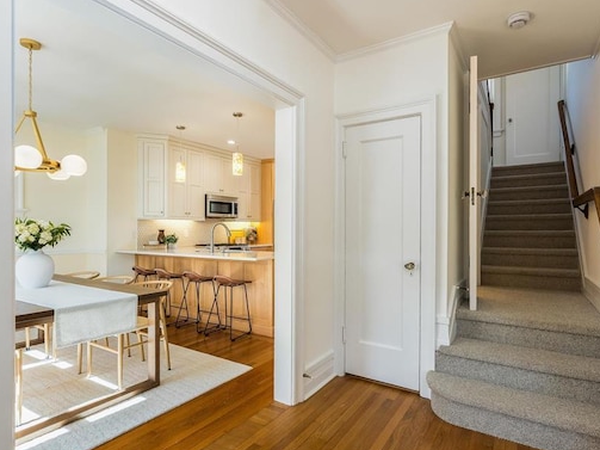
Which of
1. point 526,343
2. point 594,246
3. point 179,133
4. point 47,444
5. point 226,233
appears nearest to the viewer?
point 47,444

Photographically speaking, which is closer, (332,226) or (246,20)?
(246,20)

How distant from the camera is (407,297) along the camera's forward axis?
2686 millimetres

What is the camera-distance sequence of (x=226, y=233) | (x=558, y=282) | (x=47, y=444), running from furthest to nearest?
(x=226, y=233) → (x=558, y=282) → (x=47, y=444)

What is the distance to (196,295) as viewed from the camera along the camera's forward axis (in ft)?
15.7

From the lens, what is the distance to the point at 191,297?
4872 mm

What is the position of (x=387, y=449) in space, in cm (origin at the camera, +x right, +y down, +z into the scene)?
(50, 130, 195)

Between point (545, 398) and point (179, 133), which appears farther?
point (179, 133)

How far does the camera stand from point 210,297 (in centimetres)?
468

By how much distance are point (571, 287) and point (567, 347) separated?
1.39m

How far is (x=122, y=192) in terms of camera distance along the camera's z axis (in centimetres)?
538

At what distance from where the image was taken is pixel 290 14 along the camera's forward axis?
7.92 feet

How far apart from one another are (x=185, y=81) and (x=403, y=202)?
243 centimetres

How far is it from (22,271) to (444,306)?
10.9 feet

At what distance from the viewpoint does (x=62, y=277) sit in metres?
3.51

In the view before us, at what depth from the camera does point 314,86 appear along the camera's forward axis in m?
2.76

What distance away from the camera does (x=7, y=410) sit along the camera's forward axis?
111 centimetres

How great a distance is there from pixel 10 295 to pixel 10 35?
0.83m

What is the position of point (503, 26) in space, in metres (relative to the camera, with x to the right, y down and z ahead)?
(1.52, -1.47, 2.56)

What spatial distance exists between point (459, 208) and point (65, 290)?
3.40 meters

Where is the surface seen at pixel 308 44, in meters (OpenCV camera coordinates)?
(0.07, -1.38, 2.68)

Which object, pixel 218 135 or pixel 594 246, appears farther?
pixel 218 135

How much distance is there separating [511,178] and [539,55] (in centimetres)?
235
